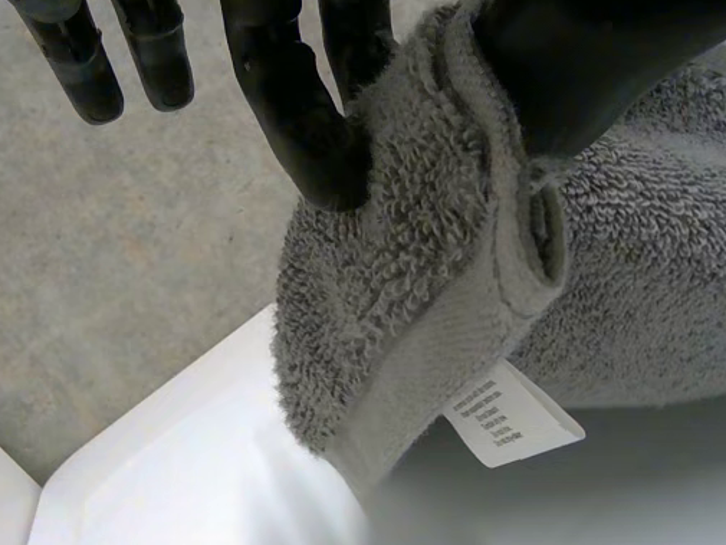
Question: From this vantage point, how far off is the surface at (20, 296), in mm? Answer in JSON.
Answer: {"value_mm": 628}

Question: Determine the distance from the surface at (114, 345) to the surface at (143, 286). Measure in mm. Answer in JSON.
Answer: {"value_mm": 80}

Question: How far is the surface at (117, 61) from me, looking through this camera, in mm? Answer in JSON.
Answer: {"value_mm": 631}

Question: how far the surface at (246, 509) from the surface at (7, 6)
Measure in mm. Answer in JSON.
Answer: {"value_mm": 577}

